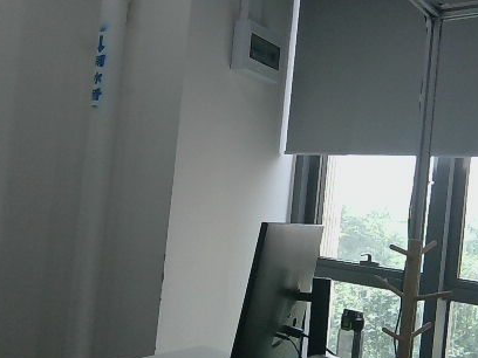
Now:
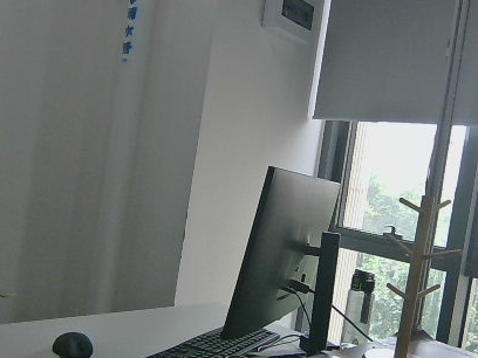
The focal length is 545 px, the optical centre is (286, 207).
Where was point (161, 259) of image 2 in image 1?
[140, 304]
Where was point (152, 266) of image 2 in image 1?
[132, 312]
